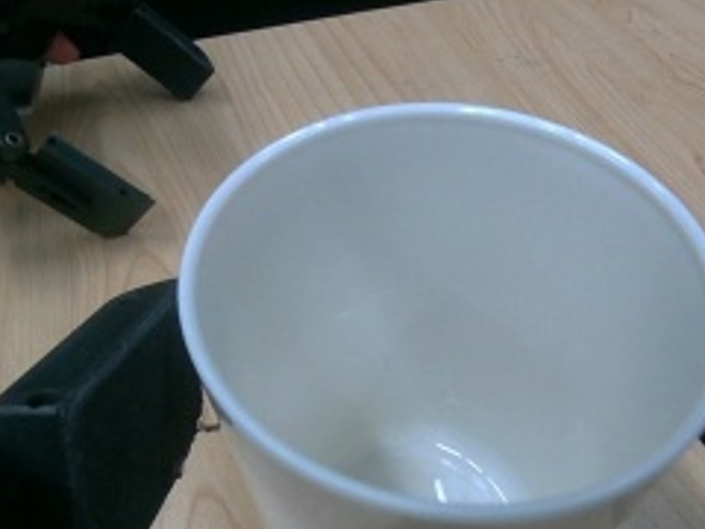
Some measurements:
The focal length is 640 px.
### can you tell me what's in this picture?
a close view into an empty white cup by a dark gripper finger, with more dark gripper-like parts behind it on a light wood-grain table.

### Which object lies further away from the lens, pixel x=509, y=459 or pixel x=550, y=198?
pixel x=509, y=459

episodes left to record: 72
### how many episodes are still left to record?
there are 72 episodes left to record.

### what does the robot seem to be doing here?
gripping or handling a cup

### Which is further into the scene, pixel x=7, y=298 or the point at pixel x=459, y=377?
pixel x=7, y=298

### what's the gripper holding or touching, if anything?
a white cup

